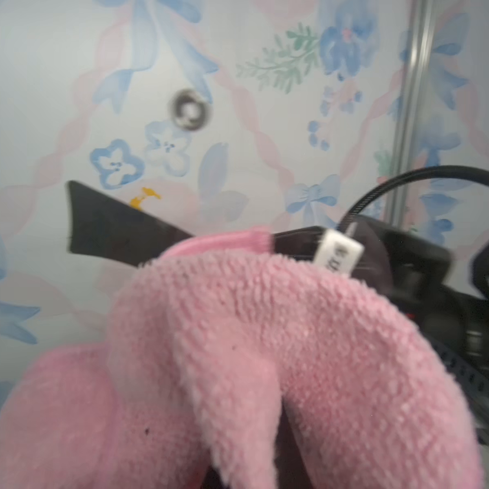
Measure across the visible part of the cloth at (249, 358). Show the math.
True size ≈ 12.0 cm
Edge pixels: (38, 358), (438, 358)
Size in pixels = 438 − 38 = 400 px
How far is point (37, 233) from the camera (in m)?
0.343
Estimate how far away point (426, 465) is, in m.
0.057
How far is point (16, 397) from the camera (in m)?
0.087
